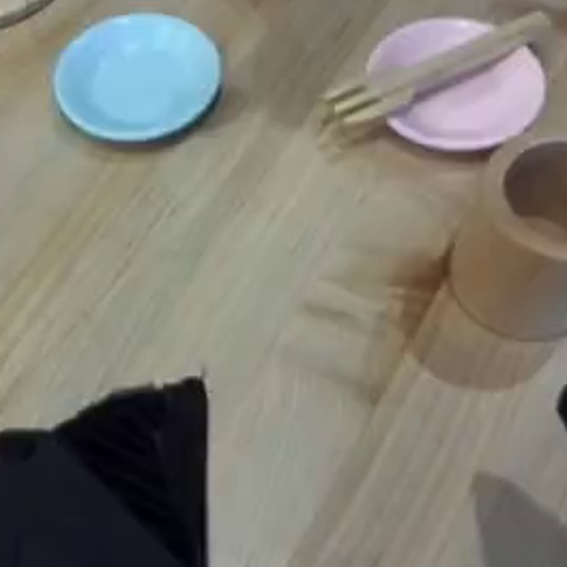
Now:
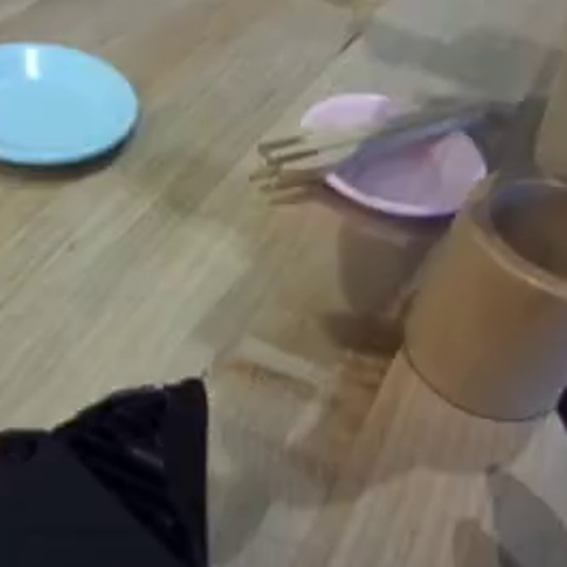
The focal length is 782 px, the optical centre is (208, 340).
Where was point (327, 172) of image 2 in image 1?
[388, 118]
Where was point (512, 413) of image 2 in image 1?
[536, 334]
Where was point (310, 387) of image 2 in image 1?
[363, 322]
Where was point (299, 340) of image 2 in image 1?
[358, 279]
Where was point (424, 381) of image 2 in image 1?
[461, 308]
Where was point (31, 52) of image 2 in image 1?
[126, 26]
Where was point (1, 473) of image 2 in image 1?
on the gripper
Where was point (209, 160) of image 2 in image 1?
[286, 109]
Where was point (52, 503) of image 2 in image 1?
on the gripper
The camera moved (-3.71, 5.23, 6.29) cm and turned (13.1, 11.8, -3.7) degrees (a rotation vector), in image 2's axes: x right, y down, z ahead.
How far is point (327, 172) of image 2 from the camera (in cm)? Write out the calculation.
Match in image 1: (388, 118)
Lens distortion: small
Without the rotation = (388, 118) rotated by (-13.1, -11.8, 3.7) degrees = (227, 312)
Shift in y = 312 - 172 = 140 px
Pixels from centre = 312 - 340 = -28 px
Depth = (focal length × move down - pixels from centre × move ahead) / shift = (782 × 5.23 - (-28) × 6.29) / 140 = (4089.86 - (-176.12)) / 140 = 4265.98 / 140 = 30.5 cm
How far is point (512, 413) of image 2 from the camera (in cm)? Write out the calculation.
Match in image 1: (536, 334)
Lens distortion: small
Without the rotation = (536, 334) rotated by (-13.1, -11.8, 3.7) degrees = (359, 527)
Shift in x = 359 - 512 = -153 px
Pixels from centre = 359 - 208 = 151 px
Depth = (focal length × move right - pixels from centre × move ahead) / shift = (782 × (-3.71) - 151 × 6.29) / (-153) = (-2901.22 - 949.79) / (-153) = -3851.01 / (-153) = 25.2 cm
